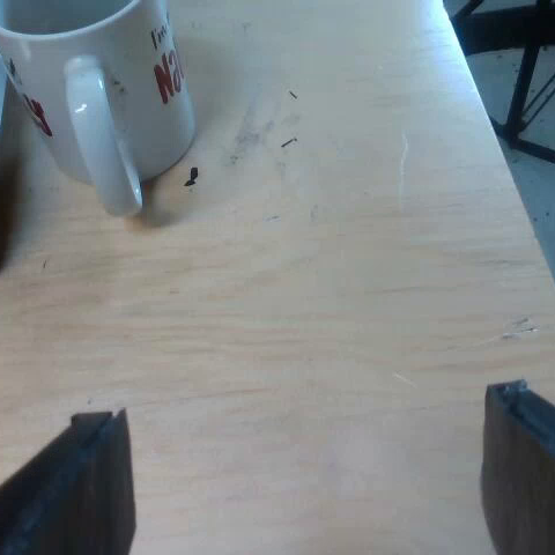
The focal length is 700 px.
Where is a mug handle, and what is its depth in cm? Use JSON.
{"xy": [110, 164], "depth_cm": 30.6}
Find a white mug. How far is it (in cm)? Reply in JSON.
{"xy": [94, 68], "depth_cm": 30.2}
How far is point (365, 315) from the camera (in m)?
0.324
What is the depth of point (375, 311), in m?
0.324
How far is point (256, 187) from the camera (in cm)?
37.0
